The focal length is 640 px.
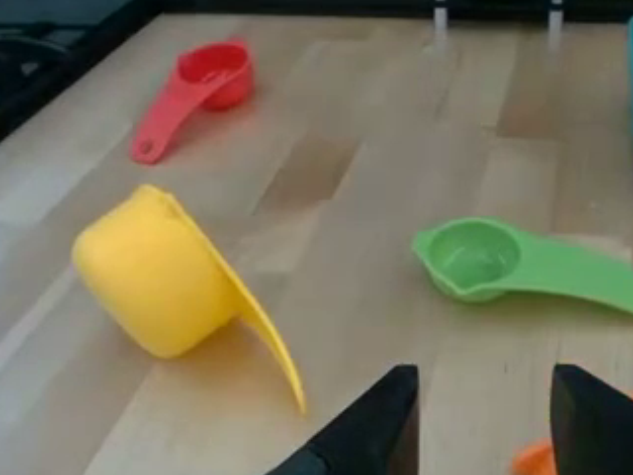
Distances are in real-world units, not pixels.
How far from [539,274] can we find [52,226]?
31.6cm

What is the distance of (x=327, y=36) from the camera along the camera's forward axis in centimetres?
63.2

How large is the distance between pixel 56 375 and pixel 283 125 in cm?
25.1

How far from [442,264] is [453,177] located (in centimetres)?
10.4

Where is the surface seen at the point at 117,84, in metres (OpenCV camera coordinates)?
(-0.172, -0.135, 0.614)

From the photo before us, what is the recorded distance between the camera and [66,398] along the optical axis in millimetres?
332

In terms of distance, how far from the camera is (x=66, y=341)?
0.364 meters

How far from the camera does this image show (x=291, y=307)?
0.354 metres

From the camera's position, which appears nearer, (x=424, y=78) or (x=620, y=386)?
(x=620, y=386)

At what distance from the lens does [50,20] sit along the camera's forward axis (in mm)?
3103

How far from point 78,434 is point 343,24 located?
47.1 centimetres

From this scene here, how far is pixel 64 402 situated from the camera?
33.0 cm

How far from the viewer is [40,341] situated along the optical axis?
367mm

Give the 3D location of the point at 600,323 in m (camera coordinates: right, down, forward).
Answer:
(0.144, 0.043, 0.305)

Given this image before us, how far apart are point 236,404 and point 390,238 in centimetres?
13.7

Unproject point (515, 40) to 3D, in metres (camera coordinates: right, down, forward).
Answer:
(0.180, -0.178, 0.567)

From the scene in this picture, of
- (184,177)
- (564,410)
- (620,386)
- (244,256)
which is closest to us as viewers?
(564,410)

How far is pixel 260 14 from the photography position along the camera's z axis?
0.698 metres

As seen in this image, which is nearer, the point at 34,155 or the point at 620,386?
the point at 620,386

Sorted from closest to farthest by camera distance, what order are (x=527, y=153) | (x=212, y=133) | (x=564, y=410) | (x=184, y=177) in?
(x=564, y=410) < (x=527, y=153) < (x=184, y=177) < (x=212, y=133)

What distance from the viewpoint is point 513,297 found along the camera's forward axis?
0.330m

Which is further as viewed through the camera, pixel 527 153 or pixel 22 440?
pixel 527 153

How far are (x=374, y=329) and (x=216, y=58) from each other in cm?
31.0
